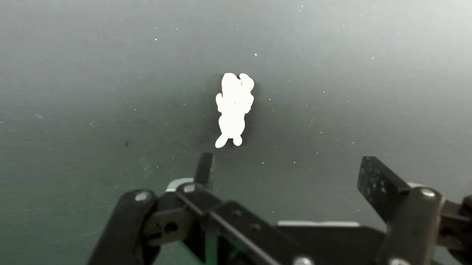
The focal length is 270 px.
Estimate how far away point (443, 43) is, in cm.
33.4
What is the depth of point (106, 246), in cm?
8.3
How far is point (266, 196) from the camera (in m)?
0.420
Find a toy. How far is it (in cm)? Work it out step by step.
Pixel: (233, 110)
Endpoints: (234, 144), (235, 75)
Size in the image = √((235 − 234)² + (144 − 75)²) = 69 px
Real size ≈ 9.4 cm
Distance from the camera = focal length × real size ÷ size in the image = 270 × 9.4 ÷ 69 = 36.8 cm
